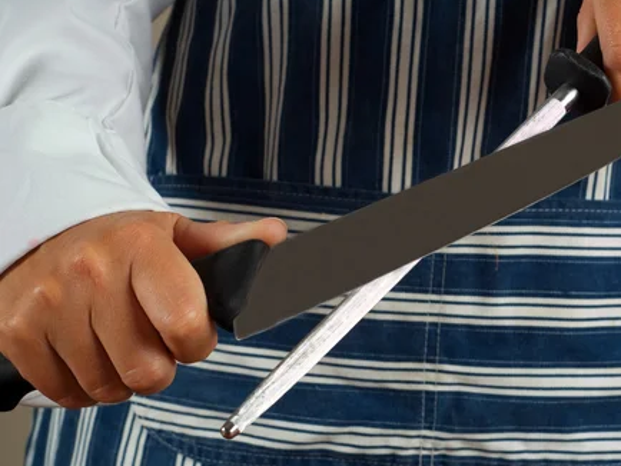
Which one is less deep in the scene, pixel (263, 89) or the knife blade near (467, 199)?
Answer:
knife blade near (467, 199)
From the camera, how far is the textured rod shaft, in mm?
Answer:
603
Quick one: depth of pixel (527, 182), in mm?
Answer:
608
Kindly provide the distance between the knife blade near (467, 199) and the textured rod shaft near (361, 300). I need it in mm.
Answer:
66
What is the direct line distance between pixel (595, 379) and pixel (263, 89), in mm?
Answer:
280
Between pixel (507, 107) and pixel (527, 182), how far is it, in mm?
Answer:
221
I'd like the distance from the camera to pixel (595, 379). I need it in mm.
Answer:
833
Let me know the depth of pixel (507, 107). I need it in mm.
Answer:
825
